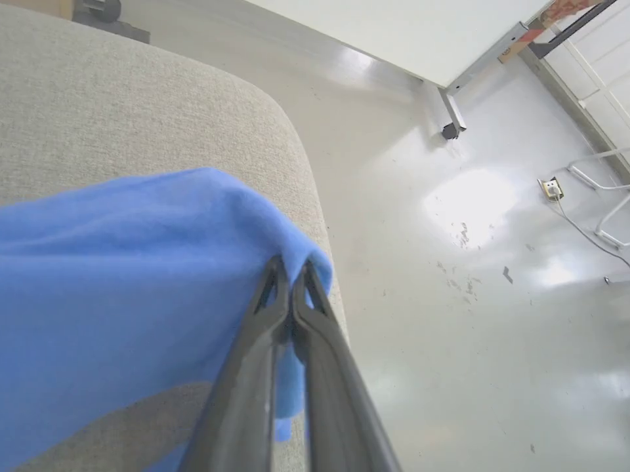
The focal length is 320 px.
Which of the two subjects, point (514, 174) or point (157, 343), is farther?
point (514, 174)

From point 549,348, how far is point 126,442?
3.901 feet

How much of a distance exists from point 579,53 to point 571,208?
155.7 centimetres

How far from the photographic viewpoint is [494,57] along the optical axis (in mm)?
1113

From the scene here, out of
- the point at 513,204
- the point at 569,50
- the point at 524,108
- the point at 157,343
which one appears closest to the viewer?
the point at 157,343

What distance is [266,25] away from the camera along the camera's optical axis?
92.0cm

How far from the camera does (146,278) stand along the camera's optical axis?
11.5cm

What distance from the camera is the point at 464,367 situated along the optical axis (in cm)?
79.7

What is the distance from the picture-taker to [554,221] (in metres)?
1.404

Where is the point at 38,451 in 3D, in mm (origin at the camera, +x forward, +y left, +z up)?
(109, 107, -84)

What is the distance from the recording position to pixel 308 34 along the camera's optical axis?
3.456 feet

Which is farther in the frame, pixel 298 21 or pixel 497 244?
pixel 497 244

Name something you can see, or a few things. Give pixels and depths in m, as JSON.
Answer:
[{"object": "shiny floor", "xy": [448, 262], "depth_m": 0.932}]

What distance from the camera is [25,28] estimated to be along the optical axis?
180 mm

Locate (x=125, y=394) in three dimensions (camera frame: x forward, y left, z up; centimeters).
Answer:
(12.2, 7.7, -6.5)

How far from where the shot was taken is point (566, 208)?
1.525 meters

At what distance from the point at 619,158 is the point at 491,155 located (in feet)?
5.265

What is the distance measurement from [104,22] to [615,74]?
3.025 meters
